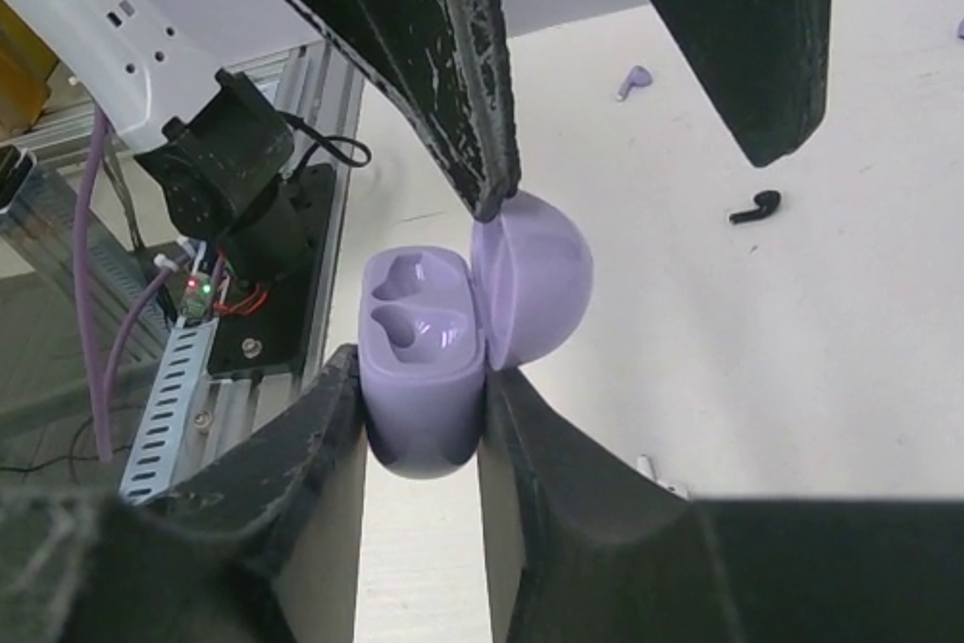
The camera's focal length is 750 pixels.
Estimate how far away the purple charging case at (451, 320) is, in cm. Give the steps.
Real size ≈ 4.7 cm
Edges: (368, 422), (546, 204)
Apparent size = √((546 − 368)² + (422 − 204)²) = 281 px
Distance from the camera = focal length × real size ÷ apparent size = 750 × 4.7 ÷ 281 = 12.5 cm
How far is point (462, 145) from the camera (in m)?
0.123
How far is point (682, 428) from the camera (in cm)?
38.2
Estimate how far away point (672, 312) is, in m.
0.429
